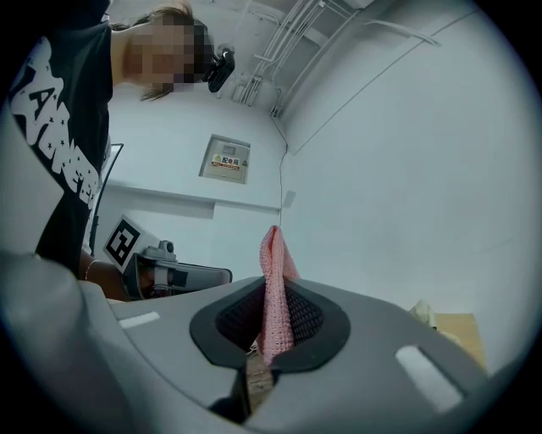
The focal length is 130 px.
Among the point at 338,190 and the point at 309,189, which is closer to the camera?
the point at 338,190

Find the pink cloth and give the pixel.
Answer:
[273, 292]

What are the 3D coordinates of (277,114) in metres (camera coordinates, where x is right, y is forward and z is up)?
(0.083, 1.690, 1.535)

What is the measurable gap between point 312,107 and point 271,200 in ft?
3.812

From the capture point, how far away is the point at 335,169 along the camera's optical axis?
862 mm

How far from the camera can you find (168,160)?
3.138ft

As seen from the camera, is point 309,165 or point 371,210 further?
point 309,165

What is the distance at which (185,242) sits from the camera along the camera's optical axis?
1.001m

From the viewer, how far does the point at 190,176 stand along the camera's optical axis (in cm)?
102.2

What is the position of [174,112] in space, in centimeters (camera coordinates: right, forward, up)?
(-117.0, 105.2, 121.2)

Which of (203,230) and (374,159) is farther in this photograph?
(203,230)

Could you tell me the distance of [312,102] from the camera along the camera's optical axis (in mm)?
1160

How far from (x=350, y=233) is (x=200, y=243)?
119.2 centimetres

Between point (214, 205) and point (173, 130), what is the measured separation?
38.52 inches

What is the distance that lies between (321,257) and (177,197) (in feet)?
4.372

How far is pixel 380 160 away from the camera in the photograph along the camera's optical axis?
21.84 inches

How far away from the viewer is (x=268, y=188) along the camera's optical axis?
4.342ft

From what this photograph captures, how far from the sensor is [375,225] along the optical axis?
1.862 feet
